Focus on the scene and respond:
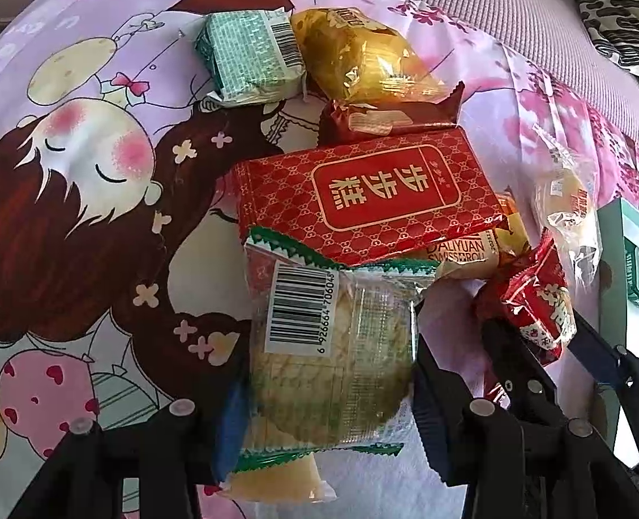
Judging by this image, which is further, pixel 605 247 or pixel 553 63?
pixel 553 63

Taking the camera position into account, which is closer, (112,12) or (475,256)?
(475,256)

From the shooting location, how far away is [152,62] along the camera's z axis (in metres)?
0.172

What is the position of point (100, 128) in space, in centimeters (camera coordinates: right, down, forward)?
(-12.3, -7.2, 15.6)

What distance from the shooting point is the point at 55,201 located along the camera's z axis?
142 mm

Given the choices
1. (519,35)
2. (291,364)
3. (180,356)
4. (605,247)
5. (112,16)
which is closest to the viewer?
(291,364)

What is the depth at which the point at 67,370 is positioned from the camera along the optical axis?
12.5 cm

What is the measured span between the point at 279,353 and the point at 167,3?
10.36 inches

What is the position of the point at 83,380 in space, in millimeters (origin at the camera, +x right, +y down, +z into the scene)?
(-108, 56, 126)

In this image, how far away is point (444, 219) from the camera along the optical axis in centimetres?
13.3

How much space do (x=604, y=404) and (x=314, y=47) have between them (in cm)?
29.2

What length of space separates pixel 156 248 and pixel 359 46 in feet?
0.461

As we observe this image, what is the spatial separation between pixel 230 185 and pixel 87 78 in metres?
0.125

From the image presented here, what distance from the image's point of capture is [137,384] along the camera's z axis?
0.133 m

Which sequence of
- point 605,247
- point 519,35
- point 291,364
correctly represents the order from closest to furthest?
point 291,364 < point 605,247 < point 519,35

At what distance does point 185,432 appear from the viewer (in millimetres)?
70

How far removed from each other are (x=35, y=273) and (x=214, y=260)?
97 mm

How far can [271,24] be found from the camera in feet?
0.553

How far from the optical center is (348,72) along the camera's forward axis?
0.494ft

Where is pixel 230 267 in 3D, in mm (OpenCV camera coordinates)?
(-42, 4, 159)

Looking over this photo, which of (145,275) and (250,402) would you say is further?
(145,275)

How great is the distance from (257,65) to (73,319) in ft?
0.523

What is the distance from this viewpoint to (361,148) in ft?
0.470
